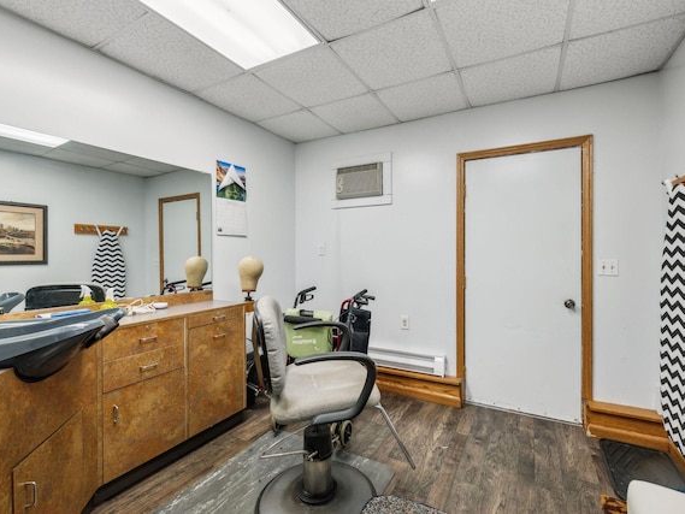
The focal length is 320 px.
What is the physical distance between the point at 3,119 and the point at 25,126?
0.27 ft

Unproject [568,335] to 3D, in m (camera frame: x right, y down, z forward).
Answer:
(1.71, 0.59, 2.30)

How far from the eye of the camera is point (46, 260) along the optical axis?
186 centimetres

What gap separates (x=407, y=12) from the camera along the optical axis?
1.60m

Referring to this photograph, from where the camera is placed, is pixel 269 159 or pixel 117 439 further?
pixel 269 159

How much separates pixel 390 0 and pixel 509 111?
4.85 ft

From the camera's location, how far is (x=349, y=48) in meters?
1.90

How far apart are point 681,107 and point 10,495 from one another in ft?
11.5

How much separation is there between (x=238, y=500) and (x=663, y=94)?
3.52 meters

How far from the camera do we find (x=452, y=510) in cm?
152

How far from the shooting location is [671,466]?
1762mm

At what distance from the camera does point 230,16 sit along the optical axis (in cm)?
170

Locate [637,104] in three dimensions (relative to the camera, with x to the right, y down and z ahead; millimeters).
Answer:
(2036, -1053, 2070)

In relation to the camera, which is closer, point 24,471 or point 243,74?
point 24,471

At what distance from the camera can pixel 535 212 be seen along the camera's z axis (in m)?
2.41

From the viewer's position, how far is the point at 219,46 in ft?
6.33

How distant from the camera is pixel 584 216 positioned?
223cm

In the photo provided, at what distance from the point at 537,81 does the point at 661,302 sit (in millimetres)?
1649

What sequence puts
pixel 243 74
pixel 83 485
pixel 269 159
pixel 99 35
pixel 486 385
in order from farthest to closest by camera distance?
1. pixel 269 159
2. pixel 486 385
3. pixel 243 74
4. pixel 99 35
5. pixel 83 485

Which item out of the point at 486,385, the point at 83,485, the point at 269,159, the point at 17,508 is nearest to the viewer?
the point at 17,508

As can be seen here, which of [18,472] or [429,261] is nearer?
[18,472]

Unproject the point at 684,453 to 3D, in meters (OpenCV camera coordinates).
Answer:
(1.68, 0.96, 1.46)

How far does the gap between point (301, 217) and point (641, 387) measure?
3191 mm
